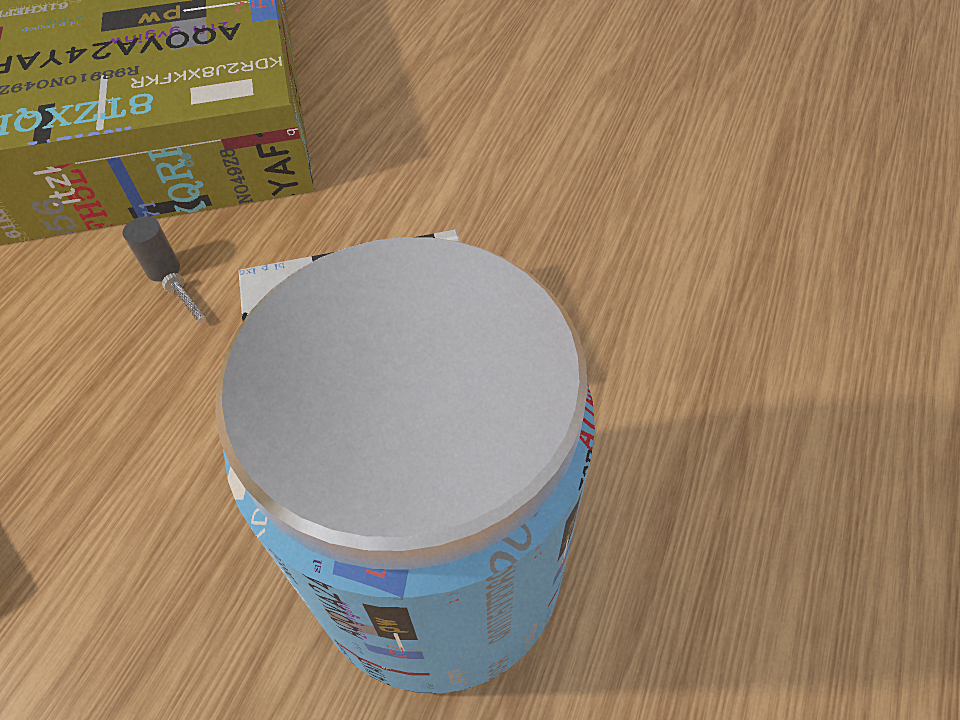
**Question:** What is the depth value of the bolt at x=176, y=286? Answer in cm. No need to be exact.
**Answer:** The depth is 34cm.

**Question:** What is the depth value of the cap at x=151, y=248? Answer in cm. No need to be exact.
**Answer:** The depth is 33cm.

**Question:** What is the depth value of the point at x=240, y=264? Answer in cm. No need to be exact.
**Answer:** The depth is 36cm.

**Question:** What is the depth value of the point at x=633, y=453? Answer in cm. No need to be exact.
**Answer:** The depth is 30cm.

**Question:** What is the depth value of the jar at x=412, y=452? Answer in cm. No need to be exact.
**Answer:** The depth is 15cm.

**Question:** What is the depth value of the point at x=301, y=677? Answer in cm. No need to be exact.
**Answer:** The depth is 25cm.

